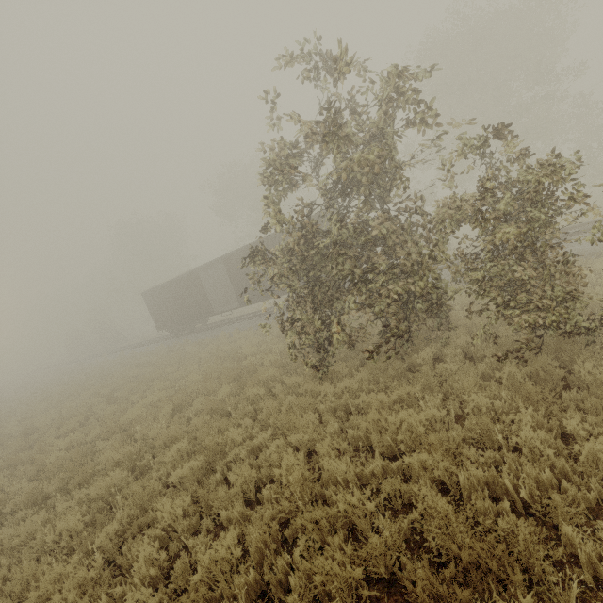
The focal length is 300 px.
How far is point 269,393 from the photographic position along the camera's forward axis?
8.95 metres

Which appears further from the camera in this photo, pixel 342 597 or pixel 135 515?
pixel 135 515

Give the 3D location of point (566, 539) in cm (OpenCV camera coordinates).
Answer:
(268, 240, 305)

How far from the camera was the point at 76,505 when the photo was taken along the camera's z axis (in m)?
6.77

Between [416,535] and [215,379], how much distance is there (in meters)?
9.93

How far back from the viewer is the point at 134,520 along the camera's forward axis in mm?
5117

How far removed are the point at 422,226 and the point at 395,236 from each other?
2.59 ft

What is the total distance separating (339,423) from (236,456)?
7.31 feet

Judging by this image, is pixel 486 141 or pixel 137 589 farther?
pixel 486 141

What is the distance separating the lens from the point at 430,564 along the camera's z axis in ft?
11.1

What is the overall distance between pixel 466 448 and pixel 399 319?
8.71 ft

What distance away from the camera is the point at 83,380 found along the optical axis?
23.1m

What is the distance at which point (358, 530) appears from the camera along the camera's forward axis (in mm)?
3994

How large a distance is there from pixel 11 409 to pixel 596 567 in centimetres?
2988

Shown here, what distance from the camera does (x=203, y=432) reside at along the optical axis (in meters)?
7.58

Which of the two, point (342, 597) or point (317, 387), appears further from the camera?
point (317, 387)

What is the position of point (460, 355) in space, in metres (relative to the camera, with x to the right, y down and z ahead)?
(3.77, 1.29, 7.16)

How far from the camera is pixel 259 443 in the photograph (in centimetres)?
647

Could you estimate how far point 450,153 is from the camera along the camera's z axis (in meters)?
5.26

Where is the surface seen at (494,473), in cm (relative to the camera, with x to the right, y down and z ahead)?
(239, 213, 374)

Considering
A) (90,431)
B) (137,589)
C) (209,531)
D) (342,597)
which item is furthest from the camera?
(90,431)

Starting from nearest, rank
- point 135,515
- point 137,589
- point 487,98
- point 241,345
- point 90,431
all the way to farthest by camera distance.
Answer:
1. point 137,589
2. point 135,515
3. point 90,431
4. point 241,345
5. point 487,98
